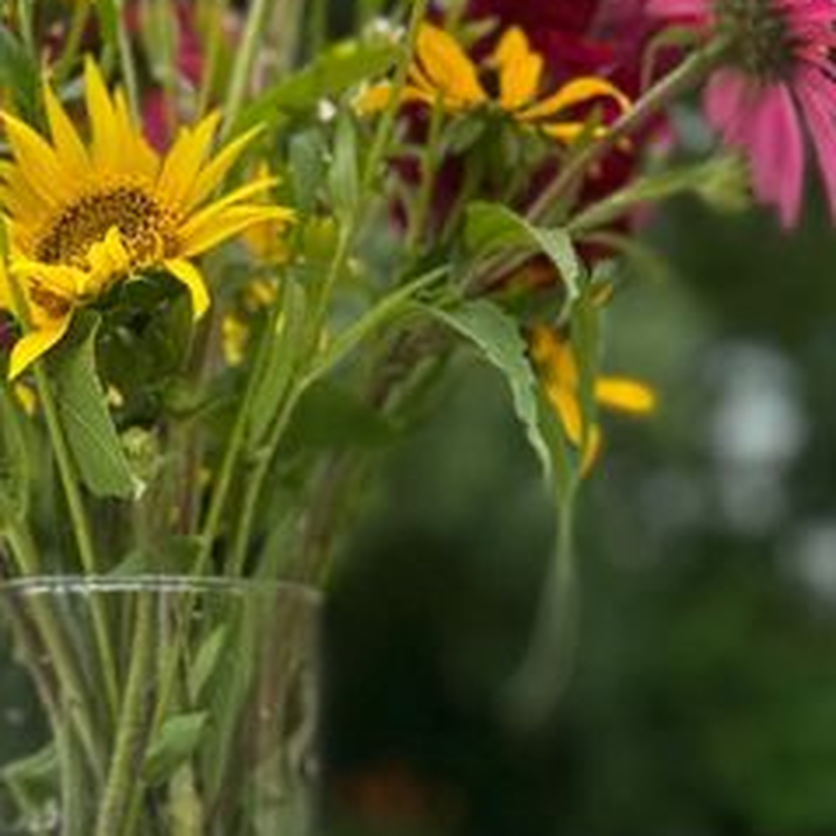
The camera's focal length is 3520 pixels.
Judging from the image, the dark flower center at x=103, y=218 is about 30 mm long.
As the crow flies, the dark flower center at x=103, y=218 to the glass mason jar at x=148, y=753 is 128 mm.
